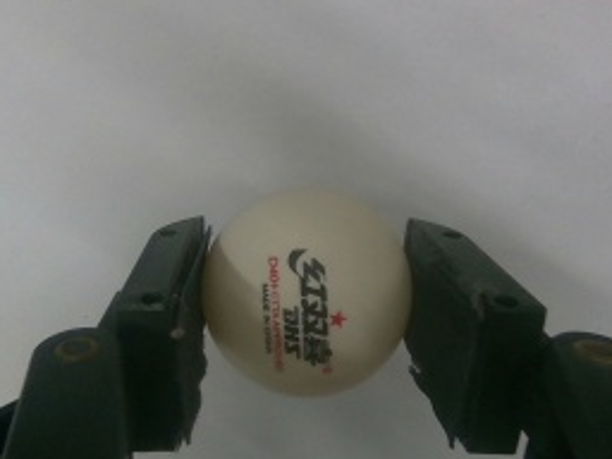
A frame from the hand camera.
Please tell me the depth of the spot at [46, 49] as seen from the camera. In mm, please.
151

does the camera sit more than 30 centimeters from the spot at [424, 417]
Nope

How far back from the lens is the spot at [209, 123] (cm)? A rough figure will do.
15

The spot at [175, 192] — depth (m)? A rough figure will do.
0.15

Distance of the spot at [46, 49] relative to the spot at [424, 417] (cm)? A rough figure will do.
16

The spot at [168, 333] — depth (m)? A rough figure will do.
0.07

